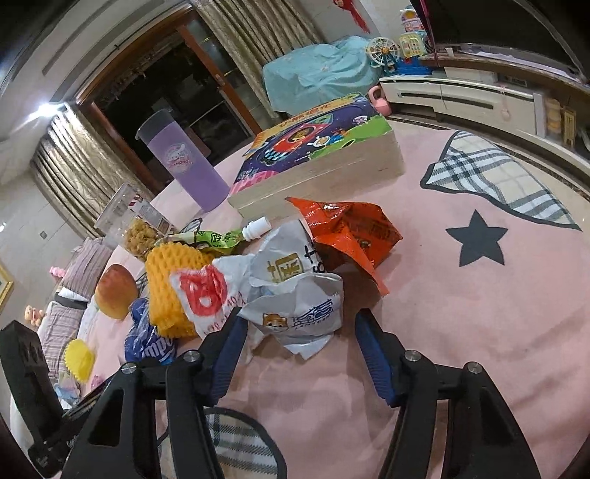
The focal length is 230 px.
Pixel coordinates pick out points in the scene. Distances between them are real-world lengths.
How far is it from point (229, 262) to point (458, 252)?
138mm

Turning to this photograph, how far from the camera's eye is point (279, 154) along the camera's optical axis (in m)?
0.234

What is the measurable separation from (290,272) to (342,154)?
0.130m

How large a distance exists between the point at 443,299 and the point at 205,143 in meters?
3.715

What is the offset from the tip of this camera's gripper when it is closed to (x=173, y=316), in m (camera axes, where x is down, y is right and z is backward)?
(0.011, -0.096, -0.019)

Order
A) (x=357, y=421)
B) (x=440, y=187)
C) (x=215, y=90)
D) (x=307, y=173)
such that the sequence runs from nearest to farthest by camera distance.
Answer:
(x=357, y=421), (x=440, y=187), (x=307, y=173), (x=215, y=90)

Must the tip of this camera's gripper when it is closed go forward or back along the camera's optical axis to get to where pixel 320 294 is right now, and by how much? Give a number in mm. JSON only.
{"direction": "back", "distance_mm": 27}

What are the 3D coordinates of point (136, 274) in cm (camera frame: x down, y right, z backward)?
(4.5, -34.4, -38.7)

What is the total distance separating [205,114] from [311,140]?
3.416 m

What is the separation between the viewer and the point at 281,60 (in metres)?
1.585

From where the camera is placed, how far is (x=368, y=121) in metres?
0.192

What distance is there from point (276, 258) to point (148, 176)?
8.791ft

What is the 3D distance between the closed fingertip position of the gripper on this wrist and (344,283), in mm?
37

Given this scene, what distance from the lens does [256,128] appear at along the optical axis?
226.7cm

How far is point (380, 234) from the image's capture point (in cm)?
12.8

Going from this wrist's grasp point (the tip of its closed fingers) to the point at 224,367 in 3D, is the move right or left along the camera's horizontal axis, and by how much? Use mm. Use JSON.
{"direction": "left", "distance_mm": 31}

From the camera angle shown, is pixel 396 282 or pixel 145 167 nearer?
pixel 396 282

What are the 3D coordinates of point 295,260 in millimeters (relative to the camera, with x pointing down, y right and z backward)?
(3, -2, -107)

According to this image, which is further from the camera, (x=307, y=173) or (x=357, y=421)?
(x=307, y=173)

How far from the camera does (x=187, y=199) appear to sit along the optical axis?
0.512 m

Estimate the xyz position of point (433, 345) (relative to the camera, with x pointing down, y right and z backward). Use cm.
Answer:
(4.7, 6.7, -9.4)

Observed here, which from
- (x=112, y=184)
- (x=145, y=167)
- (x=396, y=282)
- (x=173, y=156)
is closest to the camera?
(x=396, y=282)

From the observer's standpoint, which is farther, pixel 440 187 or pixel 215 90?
pixel 215 90

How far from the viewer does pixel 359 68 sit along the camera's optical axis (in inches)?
46.36

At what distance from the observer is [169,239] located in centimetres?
21.8

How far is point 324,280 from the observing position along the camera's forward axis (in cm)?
10.1

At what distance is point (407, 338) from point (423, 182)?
127mm
